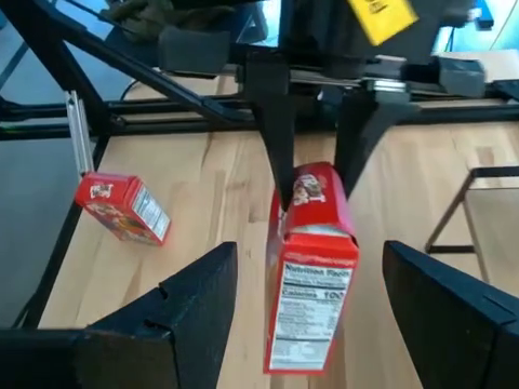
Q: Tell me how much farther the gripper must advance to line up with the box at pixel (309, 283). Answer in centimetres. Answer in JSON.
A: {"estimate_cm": 6.2}
